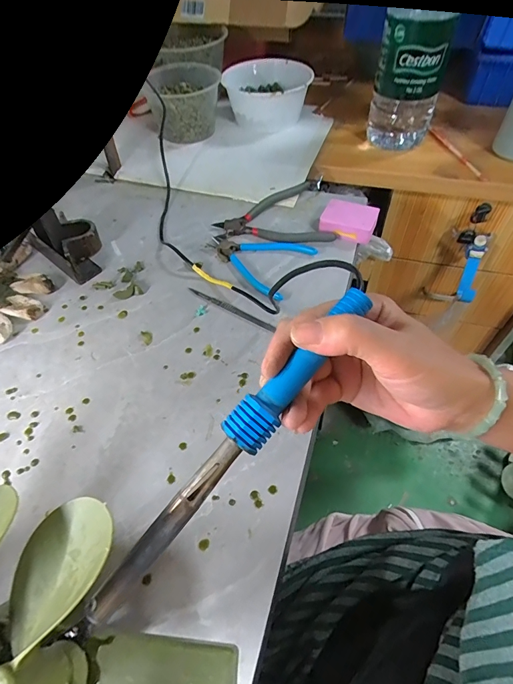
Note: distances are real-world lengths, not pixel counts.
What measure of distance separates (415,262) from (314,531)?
1.869 feet

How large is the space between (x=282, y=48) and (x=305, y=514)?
4.453 feet

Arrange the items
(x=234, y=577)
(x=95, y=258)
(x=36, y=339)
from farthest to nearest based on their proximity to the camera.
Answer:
(x=95, y=258)
(x=36, y=339)
(x=234, y=577)

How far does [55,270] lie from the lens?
1.812 feet

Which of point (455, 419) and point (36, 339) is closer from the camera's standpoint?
point (455, 419)

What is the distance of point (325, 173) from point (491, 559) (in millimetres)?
630

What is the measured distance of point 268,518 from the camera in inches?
12.69

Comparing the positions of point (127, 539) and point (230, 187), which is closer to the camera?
point (127, 539)

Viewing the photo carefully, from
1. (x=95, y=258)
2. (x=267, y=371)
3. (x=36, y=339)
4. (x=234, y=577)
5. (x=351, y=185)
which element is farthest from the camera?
(x=351, y=185)

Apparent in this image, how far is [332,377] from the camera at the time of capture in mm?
253

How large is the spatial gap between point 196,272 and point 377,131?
471mm

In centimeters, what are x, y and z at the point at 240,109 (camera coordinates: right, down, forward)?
(-3.2, -45.9, 73.8)

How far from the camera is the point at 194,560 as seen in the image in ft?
1.004

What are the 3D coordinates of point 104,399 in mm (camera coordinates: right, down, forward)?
(-164, 62, 403)

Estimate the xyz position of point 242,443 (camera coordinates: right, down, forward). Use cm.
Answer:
(-0.7, 5.5, 20.0)

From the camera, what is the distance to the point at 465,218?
0.690 m

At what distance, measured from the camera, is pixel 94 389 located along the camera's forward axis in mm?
411

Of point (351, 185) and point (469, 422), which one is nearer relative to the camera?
point (469, 422)

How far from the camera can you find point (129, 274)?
0.512 metres

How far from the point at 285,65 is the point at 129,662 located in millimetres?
966

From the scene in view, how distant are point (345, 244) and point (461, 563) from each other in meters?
0.402

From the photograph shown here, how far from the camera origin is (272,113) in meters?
0.706

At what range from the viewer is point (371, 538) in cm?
40.1
